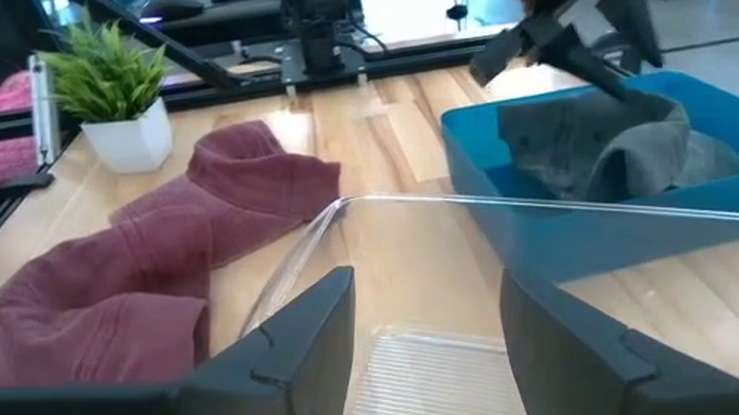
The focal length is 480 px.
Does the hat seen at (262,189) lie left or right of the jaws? Left.
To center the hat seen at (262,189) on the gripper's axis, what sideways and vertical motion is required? 12.2 cm left / 7.8 cm down.
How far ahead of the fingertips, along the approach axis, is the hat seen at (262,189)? 30.2 cm.
